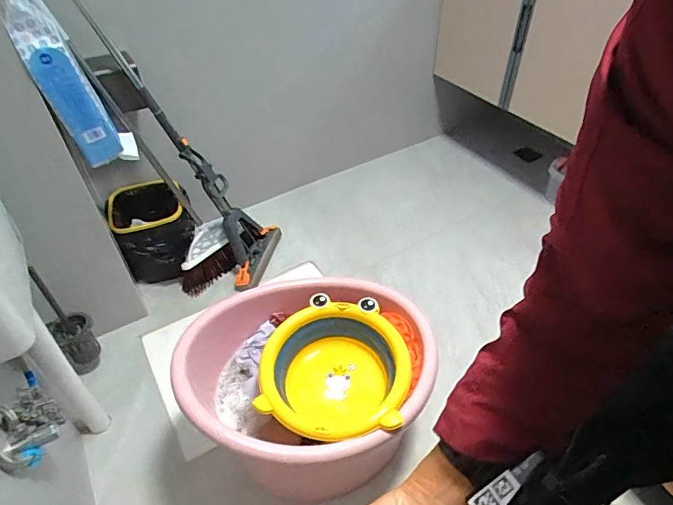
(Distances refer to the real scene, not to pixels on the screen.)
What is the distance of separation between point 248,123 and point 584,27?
1.097 meters

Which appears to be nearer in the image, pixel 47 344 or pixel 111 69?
pixel 47 344

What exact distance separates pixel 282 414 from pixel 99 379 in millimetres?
651

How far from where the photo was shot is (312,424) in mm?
801

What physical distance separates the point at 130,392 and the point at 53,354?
240 mm

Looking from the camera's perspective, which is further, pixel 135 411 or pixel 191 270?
pixel 191 270

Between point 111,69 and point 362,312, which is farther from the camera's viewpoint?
point 111,69

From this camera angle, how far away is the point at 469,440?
1.139ft

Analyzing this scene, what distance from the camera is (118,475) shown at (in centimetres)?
103.9

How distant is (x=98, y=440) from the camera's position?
42.81 inches

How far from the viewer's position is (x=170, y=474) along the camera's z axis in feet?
3.478

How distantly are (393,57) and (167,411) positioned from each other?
1399 millimetres

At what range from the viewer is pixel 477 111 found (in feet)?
6.399

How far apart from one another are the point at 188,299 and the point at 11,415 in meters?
0.710

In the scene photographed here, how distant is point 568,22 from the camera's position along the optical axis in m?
1.383

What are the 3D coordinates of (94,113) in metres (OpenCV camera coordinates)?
(-0.517, -0.298, 0.968)

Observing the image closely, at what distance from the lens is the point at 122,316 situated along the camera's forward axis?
1.330 m

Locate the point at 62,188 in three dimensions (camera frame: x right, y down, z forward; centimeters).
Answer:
(-70.3, -16.4, 116.4)

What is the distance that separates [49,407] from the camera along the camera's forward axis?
76.9 cm

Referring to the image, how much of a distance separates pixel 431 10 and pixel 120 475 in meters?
1.707

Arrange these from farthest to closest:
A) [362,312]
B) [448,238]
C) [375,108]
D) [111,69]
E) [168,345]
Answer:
[375,108], [448,238], [168,345], [111,69], [362,312]

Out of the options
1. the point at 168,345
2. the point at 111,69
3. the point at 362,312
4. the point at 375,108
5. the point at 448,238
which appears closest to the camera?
the point at 362,312

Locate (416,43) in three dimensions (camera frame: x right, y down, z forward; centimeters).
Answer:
(29.6, -77.6, 168.5)
